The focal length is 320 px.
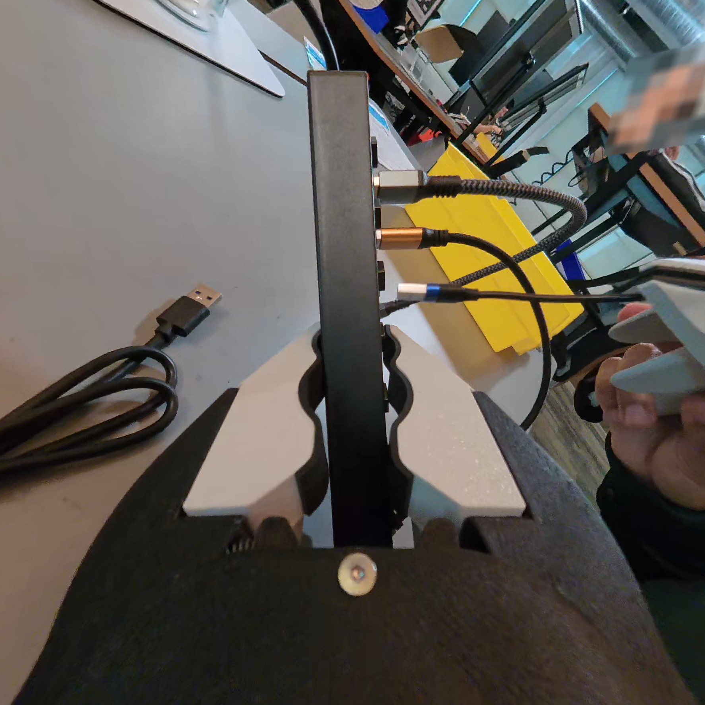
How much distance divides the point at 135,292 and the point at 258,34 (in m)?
0.522

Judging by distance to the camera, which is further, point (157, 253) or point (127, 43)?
point (127, 43)

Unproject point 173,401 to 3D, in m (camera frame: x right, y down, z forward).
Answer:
(-0.072, 0.020, 0.131)

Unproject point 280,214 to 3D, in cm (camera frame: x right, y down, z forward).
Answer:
(-5.9, -11.3, 26.8)

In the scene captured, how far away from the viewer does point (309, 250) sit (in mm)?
269

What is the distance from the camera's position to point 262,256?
8.91 inches

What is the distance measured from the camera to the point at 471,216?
0.425 m

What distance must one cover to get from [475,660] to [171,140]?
0.298 metres

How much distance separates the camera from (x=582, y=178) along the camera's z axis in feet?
5.815

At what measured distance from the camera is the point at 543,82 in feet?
4.459

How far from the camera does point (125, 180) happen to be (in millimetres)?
184

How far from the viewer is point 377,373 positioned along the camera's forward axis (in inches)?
4.22

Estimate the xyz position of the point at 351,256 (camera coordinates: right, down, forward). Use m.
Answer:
(0.000, -0.032, 0.107)

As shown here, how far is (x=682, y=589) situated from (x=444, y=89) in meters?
6.041

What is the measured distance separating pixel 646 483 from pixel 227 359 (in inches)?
11.47

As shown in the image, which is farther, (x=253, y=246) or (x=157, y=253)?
(x=253, y=246)

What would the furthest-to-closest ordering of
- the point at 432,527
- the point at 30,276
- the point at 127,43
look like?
the point at 127,43 > the point at 30,276 > the point at 432,527

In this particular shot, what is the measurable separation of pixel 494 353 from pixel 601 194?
152.9cm

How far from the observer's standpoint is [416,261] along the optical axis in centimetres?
42.1

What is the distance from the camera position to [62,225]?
0.486ft

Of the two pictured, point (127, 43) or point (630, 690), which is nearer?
point (630, 690)

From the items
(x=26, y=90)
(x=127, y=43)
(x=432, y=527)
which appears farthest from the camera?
(x=127, y=43)
